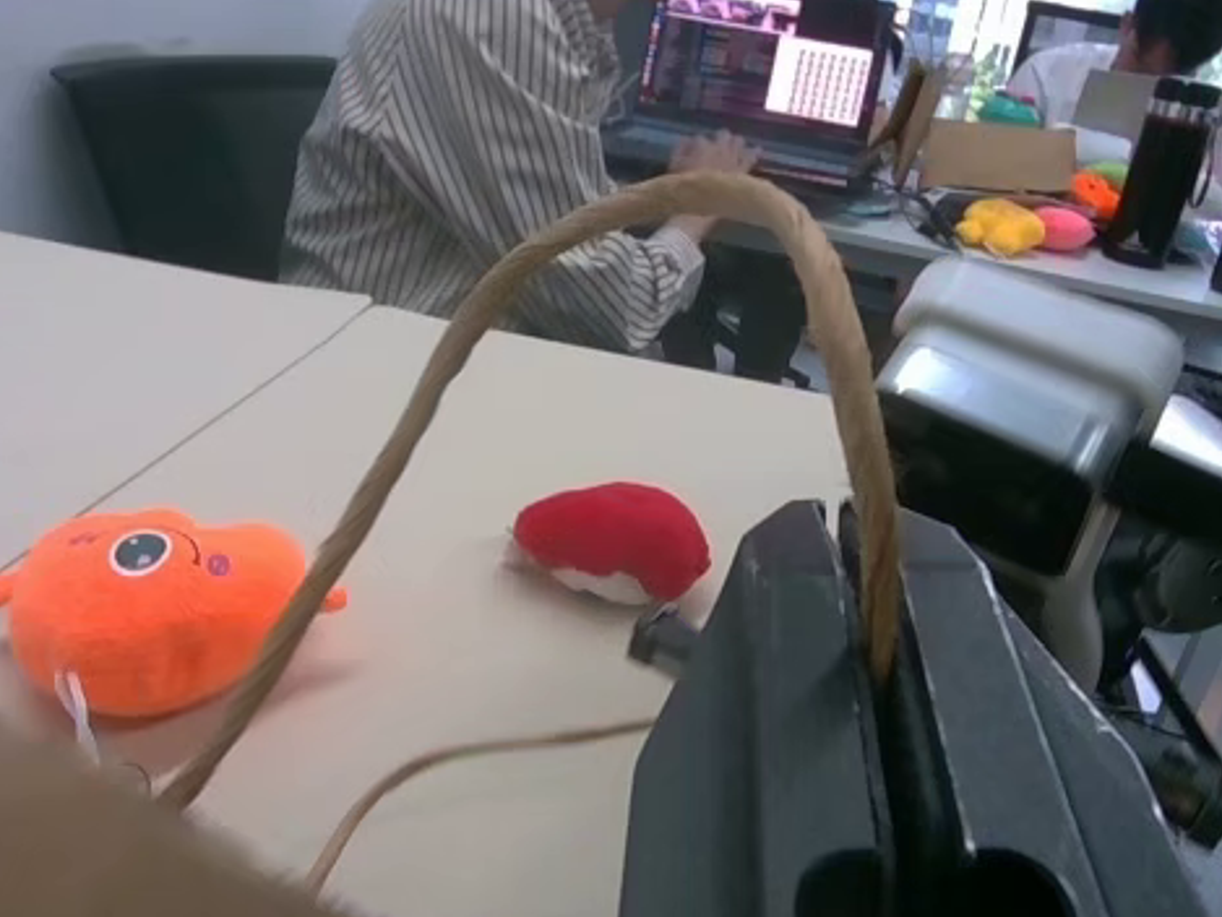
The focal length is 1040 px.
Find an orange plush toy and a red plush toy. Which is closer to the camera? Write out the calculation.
Orange plush toy: pixel (144, 605), depth ≈ 32.2 cm
Red plush toy: pixel (626, 543), depth ≈ 41.8 cm
Comparison: 32.2 < 41.8
Closer to the camera: orange plush toy
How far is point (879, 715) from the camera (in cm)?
7.1
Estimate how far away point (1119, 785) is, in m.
0.063
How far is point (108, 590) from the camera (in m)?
0.318
